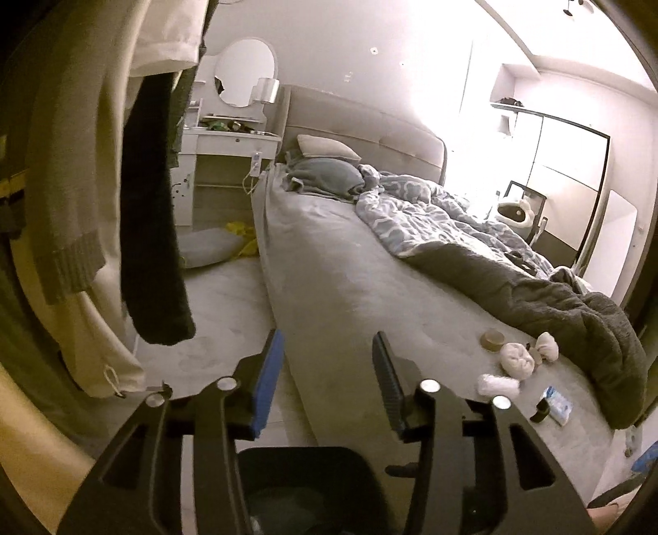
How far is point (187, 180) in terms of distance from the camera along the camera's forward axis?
1.222 m

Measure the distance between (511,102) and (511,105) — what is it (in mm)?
71

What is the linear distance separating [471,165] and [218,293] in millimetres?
2557

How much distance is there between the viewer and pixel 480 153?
6.785ft

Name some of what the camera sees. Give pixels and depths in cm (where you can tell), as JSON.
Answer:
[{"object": "grey bed", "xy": [350, 288], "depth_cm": 50.5}, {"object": "floor cushion", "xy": [206, 247], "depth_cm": 113.8}, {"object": "blue-white packet", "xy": [557, 405]}, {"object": "dark blanket", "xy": [576, 313]}, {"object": "dressing table", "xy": [230, 165], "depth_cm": 138.4}, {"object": "white wad", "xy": [498, 385], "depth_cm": 26.5}]

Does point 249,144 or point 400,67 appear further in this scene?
point 400,67

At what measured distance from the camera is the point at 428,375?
312mm

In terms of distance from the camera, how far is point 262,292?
3.613ft

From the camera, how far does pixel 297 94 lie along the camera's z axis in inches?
52.67

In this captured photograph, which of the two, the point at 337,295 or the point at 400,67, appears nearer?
the point at 337,295

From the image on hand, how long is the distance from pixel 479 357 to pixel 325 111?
65.00 inches

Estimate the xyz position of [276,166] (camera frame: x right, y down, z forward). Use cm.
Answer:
(-29.4, -62.2, 137.1)

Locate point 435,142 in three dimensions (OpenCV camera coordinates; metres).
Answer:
(0.953, -1.144, 1.858)

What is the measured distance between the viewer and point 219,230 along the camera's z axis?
1356 mm

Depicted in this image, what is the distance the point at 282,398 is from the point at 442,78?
2.680 metres

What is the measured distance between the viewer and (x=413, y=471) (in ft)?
0.602

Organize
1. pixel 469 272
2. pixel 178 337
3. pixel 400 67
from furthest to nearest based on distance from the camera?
pixel 400 67, pixel 469 272, pixel 178 337

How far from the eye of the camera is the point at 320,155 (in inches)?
50.17
